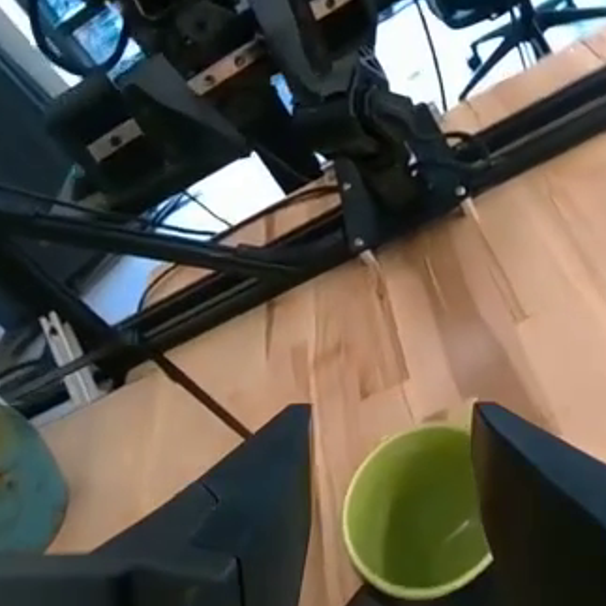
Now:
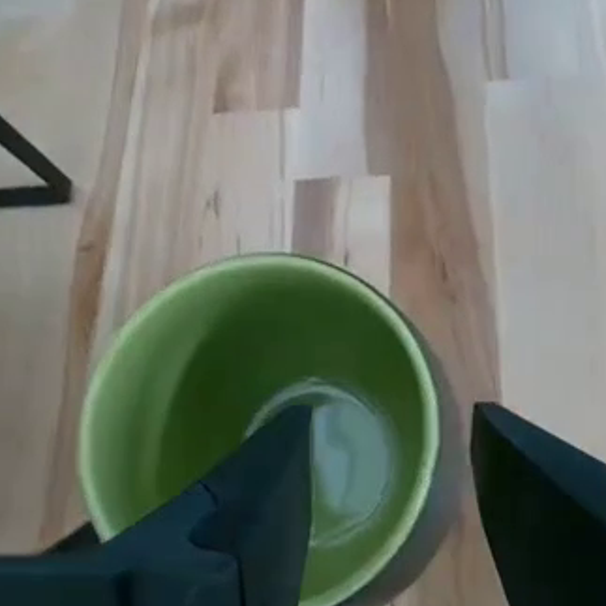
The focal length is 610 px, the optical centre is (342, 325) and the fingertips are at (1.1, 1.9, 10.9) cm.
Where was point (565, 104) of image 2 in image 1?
[567, 319]
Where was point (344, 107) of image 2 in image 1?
[436, 369]
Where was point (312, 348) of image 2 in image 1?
[458, 492]
